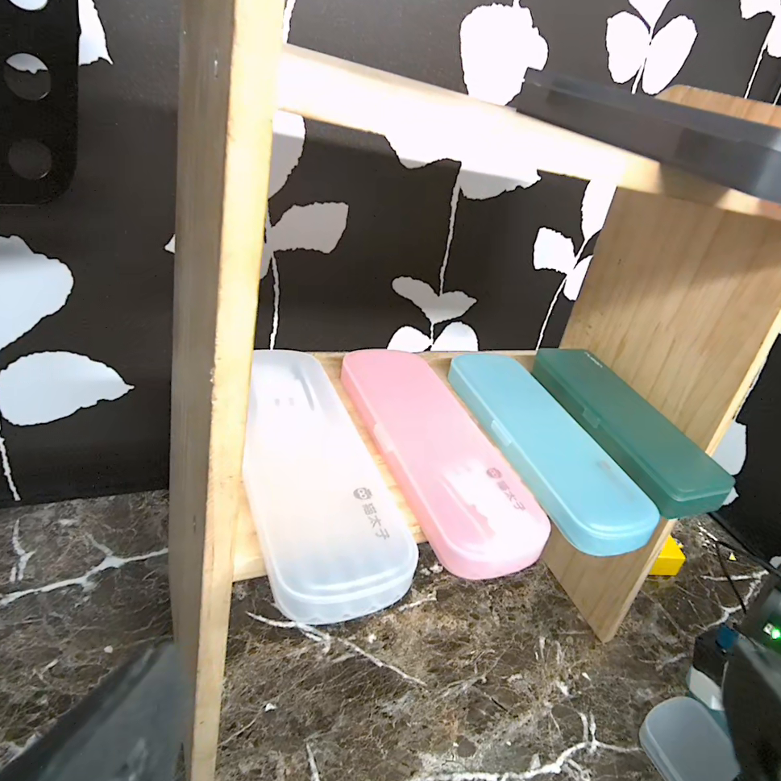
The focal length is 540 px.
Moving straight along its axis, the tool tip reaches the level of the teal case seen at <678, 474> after 26.7 cm.
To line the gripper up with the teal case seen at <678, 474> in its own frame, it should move 16.2 cm to the right and 16.2 cm down.
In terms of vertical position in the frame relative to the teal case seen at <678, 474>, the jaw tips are further down.
